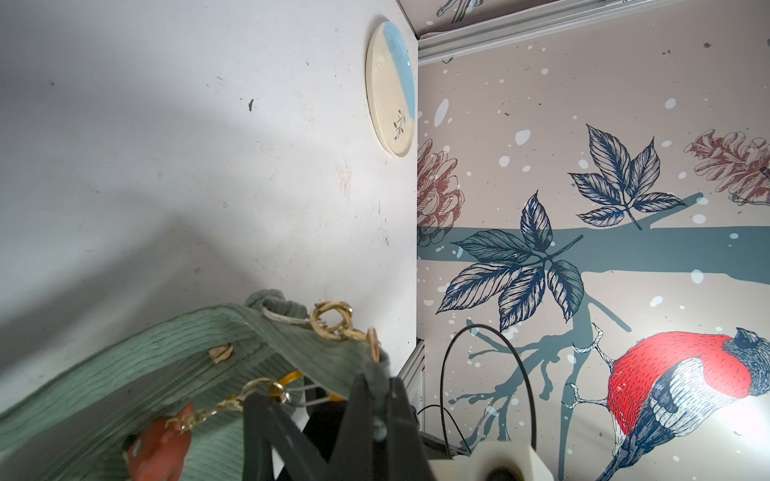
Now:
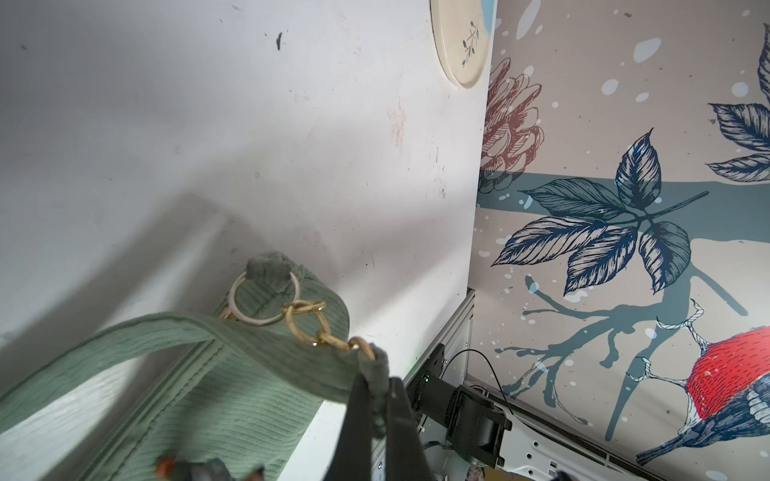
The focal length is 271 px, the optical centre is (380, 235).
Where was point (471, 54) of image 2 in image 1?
[401, 133]
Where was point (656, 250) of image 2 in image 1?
[560, 284]
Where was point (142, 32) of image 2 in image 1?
[146, 85]
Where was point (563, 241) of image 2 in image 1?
[491, 284]
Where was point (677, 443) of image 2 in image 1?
[615, 466]
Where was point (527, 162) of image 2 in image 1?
[454, 218]
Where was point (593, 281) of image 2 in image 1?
[520, 318]
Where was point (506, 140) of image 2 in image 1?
[436, 201]
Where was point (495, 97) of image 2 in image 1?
[423, 168]
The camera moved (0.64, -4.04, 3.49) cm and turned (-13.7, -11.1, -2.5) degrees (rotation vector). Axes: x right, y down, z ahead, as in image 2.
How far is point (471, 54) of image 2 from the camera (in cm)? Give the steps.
Match in image 1: (401, 133)
Lens distortion: small, but non-square pixels can throw off triangulation
Depth by eye ≈ 42.2 cm
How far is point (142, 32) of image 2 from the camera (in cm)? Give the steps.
Match in image 1: (146, 85)
Lens distortion: small, but non-square pixels can throw off triangulation
Depth by eye ≈ 12.8 cm
